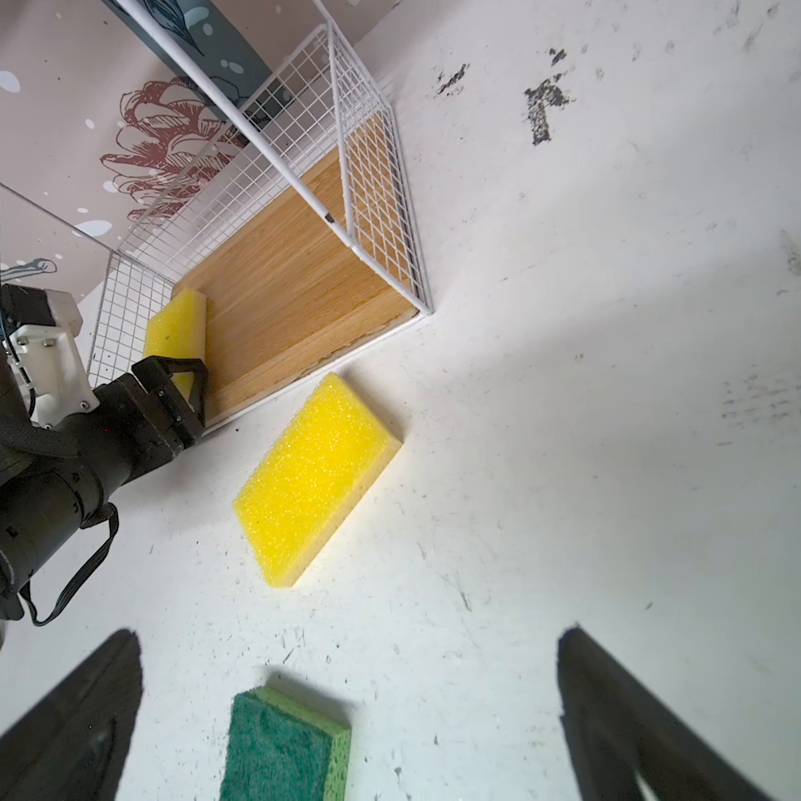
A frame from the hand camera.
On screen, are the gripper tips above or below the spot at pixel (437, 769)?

Above.

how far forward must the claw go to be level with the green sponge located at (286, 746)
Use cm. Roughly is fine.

~7 cm.

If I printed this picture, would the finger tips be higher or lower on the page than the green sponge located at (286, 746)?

Higher.

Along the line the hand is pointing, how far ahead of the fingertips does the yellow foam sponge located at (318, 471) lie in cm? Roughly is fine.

~16 cm.

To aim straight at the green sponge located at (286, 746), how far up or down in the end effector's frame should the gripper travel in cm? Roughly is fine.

Down 17 cm.

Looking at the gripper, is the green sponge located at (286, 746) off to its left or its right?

Left.

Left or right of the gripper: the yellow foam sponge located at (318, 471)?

Left.

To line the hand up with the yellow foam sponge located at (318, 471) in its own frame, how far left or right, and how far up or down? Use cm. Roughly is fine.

Left 2 cm, then down 8 cm.

